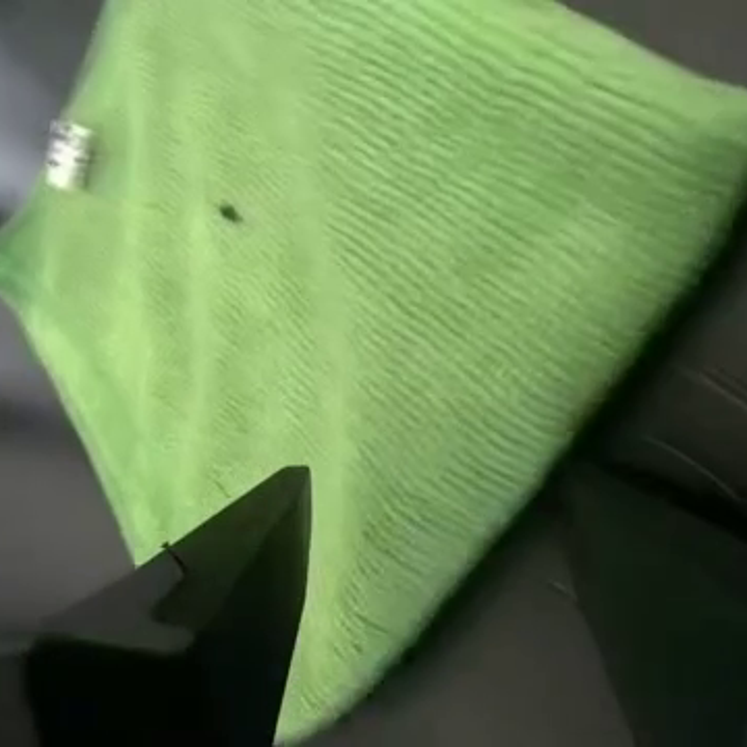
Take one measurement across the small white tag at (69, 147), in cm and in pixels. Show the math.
Actual size ≈ 2.3 cm
Endpoints: (63, 187), (74, 124)
Size in the image = √((74 - 63)² + (187 - 124)²) = 64 px
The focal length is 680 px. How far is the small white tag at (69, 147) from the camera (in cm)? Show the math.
Depth = focal length · actual size / size in the image = 680 · 2.3 / 64 = 24.4 cm
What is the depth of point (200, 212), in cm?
18.3
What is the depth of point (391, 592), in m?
0.130
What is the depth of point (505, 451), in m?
0.114
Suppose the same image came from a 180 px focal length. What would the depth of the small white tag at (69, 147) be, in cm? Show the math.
Depth = focal length · actual size / size in the image = 180 · 2.3 / 64 = 6.5 cm
